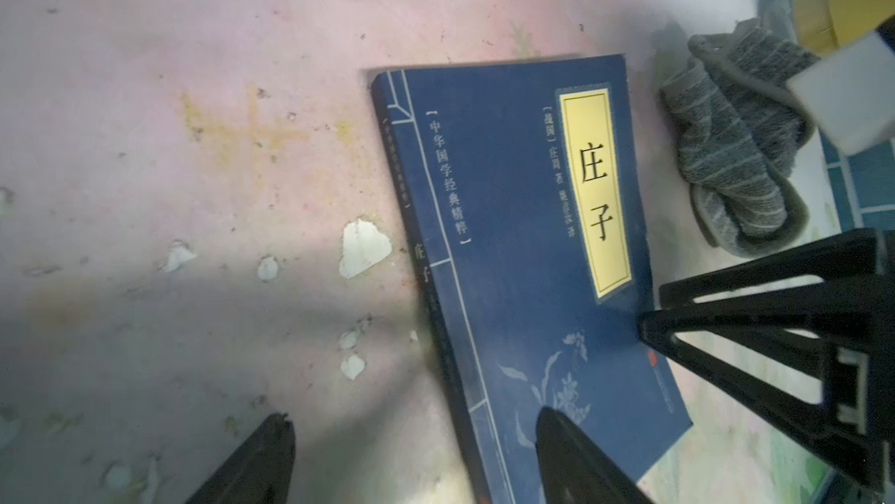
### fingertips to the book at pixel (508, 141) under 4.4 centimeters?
No.

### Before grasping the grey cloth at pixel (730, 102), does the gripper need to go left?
No.

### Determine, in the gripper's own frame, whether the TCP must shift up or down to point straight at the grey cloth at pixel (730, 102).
Up.

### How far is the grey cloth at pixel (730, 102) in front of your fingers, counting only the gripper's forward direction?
17.2 centimeters.

